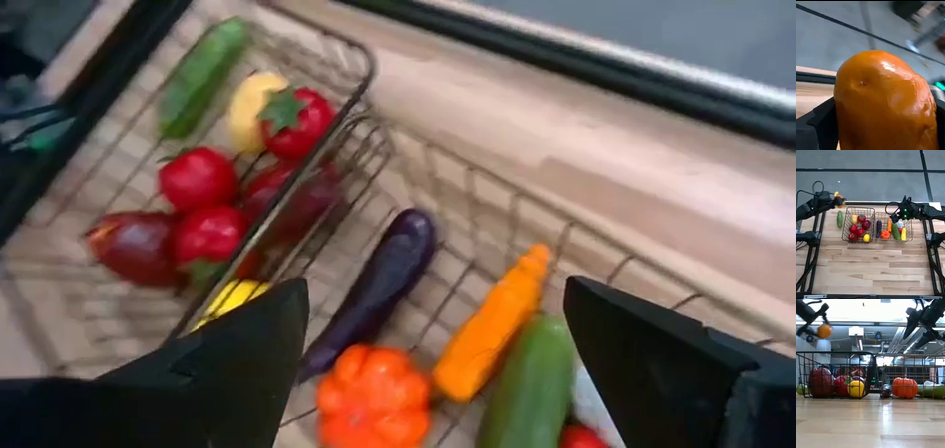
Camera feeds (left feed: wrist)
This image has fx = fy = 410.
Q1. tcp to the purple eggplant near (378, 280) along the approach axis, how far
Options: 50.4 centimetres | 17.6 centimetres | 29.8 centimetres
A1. 17.6 centimetres

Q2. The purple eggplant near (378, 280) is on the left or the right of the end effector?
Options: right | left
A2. left

